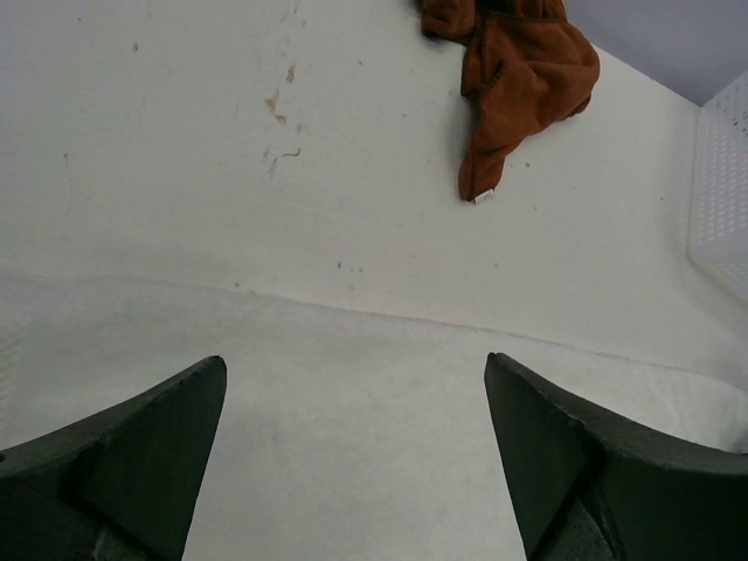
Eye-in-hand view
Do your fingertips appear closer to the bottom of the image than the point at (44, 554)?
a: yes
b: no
b
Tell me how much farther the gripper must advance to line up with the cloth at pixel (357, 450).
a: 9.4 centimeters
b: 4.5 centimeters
b
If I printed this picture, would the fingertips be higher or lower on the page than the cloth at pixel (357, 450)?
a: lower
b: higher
b
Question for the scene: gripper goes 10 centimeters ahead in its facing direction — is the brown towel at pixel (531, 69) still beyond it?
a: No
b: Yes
b
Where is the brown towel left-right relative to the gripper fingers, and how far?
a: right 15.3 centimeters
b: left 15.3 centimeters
a
